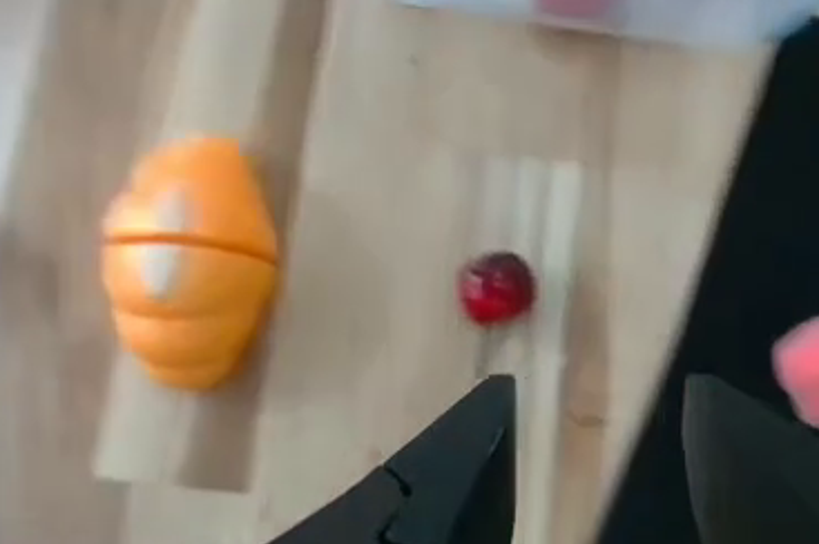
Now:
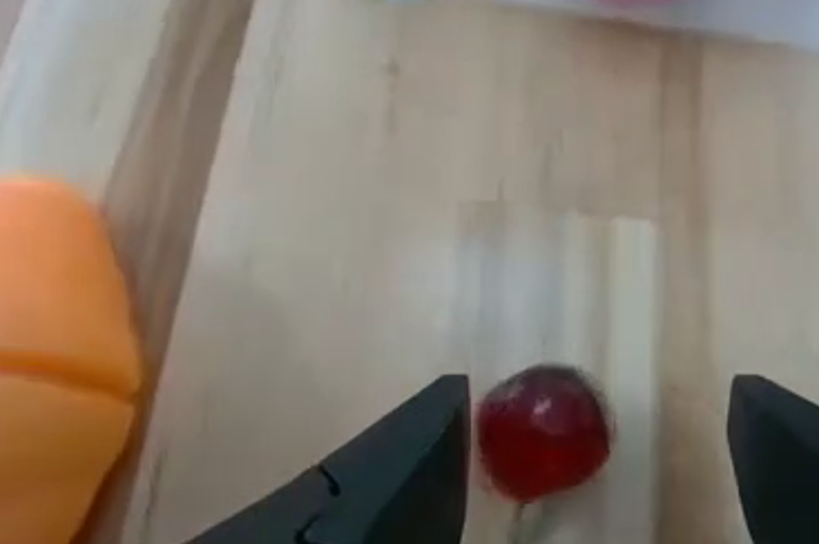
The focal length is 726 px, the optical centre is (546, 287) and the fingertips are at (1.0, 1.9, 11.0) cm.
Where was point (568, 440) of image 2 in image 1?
[512, 293]
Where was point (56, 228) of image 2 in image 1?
[233, 172]
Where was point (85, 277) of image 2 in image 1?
[249, 199]
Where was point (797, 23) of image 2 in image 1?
[686, 30]
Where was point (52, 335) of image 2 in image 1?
[240, 231]
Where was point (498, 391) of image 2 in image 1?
[471, 264]
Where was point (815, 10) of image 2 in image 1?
[698, 21]
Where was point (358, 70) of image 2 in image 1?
[394, 61]
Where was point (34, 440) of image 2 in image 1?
[236, 282]
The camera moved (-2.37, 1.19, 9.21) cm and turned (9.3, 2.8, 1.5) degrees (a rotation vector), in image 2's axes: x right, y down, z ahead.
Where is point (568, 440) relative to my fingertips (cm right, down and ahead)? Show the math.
In image 1: (512, 293)
Lens distortion: small
With the camera's turn undone = (512, 293) rotated by (-9.3, -2.8, -1.5) degrees = (477, 414)
Parallax in x = 477 - 568 = -91 px
Pixels from centre = 477 - 546 = -69 px
Depth = (focal length × move right - pixels from centre × move ahead) / parallax = (726 × (-2.37) - (-69) × 9.21) / (-91) = (-1720.62 - (-635.49)) / (-91) = -1085.13 / (-91) = 11.9 cm
Right of the camera = (x - centre x) × depth / focal length = (568 - 546) × 11.9 / 726 = 0.4 cm
Down from the camera = (y - centre y) × depth / focal length = (440 - 287) × 11.9 / 726 = 2.5 cm
Offset = (right, down, depth) - fingertips = (0.4, 2.5, 11.9) - (1.0, 1.9, 11.0) = (-0.6, 0.6, 0.9) cm
Is that point where the fingertips would close? maybe
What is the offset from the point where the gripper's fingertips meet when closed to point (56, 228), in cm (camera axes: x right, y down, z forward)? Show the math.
In image 1: (233, 172)
Lens distortion: small
With the camera's turn undone = (233, 172) rotated by (-9.3, -2.8, -1.5) degrees = (192, 298)
Parallax in x = 192 - 56 = 136 px
Pixels from centre = 192 - 546 = -354 px
Depth = (focal length × move right - pixels from centre × move ahead) / parallax = (726 × (-2.37) - (-354) × 9.21) / 136 = (-1720.62 - (-3260.34)) / 136 = 1539.72 / 136 = 11.3 cm
Right of the camera = (x - centre x) × depth / focal length = (56 - 546) × 11.3 / 726 = -7.6 cm
Down from the camera = (y - centre y) × depth / focal length = (228 - 287) × 11.3 / 726 = -0.9 cm
Offset = (right, down, depth) - fingertips = (-7.6, -0.9, 11.3) - (1.0, 1.9, 11.0) = (-8.6, -2.8, 0.3) cm
Is that point where the fingertips would close? no
